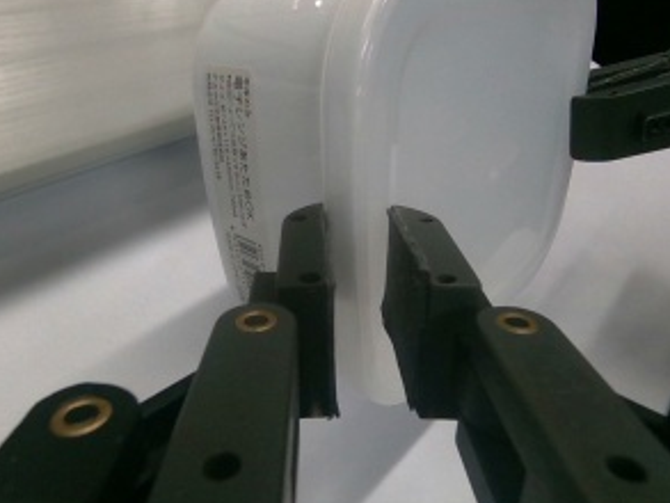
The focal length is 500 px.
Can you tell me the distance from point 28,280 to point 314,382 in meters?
0.143

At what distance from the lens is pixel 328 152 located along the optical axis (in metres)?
0.106

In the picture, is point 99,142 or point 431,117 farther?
point 99,142

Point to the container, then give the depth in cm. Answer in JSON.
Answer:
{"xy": [458, 133], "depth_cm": 14.4}

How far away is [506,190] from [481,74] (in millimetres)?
44

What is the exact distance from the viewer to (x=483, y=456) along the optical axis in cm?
7.3

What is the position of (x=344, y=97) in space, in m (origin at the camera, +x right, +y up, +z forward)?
(0.002, 0.031, 0.102)

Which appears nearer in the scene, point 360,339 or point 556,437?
point 556,437

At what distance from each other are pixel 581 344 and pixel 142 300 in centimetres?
20.6

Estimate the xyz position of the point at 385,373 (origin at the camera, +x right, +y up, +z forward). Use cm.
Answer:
(1.2, -3.0, 12.2)

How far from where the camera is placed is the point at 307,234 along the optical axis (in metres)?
0.097

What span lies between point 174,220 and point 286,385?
0.167 meters

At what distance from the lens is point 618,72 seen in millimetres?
181

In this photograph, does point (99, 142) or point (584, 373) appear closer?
point (584, 373)

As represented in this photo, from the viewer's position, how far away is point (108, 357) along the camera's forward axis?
6.64 inches

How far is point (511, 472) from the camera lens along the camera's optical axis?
6.5 centimetres

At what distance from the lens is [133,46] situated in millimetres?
252

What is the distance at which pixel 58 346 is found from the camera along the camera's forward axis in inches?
6.51
